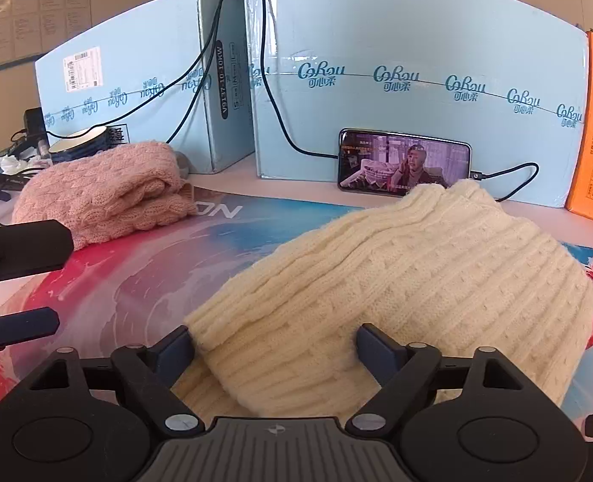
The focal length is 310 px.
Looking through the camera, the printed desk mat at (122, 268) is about 24.6 centimetres away.
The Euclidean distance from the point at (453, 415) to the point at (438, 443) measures 1.0 centimetres.
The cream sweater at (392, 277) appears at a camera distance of 14.8 centimetres.
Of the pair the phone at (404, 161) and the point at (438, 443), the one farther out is the phone at (404, 161).
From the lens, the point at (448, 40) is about 28.6 centimetres away.
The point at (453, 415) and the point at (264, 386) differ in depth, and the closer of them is the point at (453, 415).
